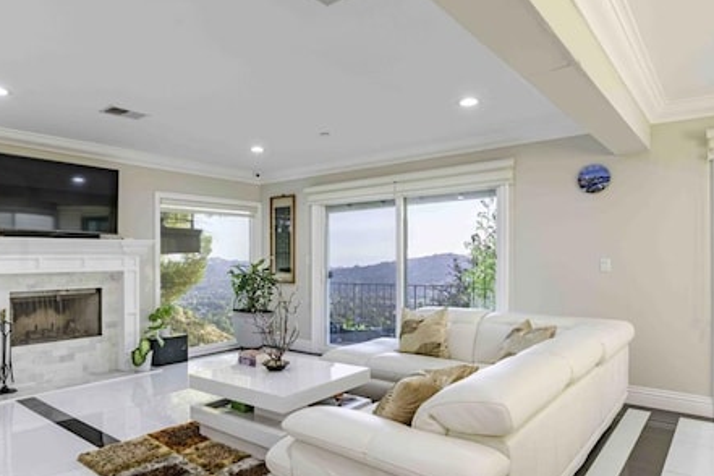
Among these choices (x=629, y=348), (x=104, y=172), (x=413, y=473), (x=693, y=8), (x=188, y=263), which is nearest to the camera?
(x=413, y=473)

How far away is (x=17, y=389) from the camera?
4.29m

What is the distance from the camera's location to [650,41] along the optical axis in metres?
3.02

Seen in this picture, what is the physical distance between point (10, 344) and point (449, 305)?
461 cm

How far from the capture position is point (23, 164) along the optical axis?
440 cm

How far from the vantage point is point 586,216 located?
455 cm

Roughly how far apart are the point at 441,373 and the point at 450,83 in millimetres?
2167

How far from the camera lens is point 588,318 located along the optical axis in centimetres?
416

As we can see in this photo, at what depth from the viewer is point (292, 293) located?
671 cm

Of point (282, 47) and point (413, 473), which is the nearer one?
point (413, 473)

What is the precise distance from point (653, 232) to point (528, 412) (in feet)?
10.1

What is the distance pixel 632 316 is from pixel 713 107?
1762mm

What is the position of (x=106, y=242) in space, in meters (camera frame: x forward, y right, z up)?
(4.99, -2.77, -0.05)

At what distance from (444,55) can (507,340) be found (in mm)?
2149

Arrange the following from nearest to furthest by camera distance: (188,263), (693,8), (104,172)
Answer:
(693,8) < (104,172) < (188,263)

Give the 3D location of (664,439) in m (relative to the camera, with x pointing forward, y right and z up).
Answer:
(3.48, 2.15, -1.43)

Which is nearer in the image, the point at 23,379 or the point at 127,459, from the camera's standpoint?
the point at 127,459

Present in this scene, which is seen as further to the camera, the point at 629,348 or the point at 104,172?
the point at 104,172

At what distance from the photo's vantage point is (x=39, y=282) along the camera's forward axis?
4.63 meters

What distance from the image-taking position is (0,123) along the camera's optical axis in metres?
4.15

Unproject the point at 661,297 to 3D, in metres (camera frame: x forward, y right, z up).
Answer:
(4.21, 2.53, -0.51)

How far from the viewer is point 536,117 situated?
4.47 metres

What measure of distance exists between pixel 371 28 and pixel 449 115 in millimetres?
1844
